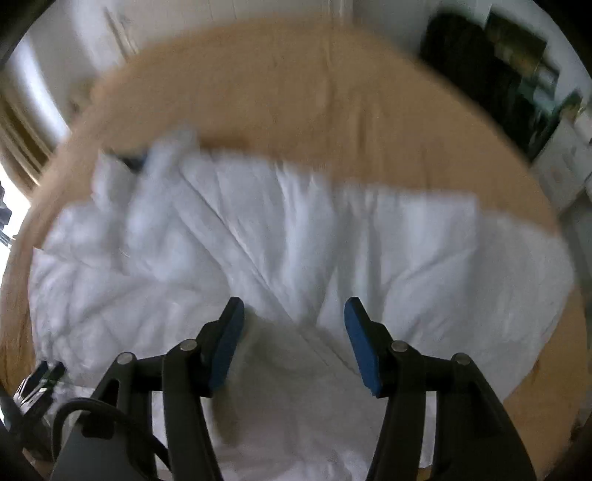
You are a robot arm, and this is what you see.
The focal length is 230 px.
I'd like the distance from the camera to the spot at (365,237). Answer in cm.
About 21.3 cm from the camera.
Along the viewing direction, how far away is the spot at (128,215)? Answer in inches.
Estimated at 10.2 in.
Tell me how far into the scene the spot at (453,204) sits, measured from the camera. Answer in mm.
It's about 208 mm away.
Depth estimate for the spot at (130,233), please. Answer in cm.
About 24.8 cm from the camera.
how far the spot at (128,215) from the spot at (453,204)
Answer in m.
Approximately 0.415 m.
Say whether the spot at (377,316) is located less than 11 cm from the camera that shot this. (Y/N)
N
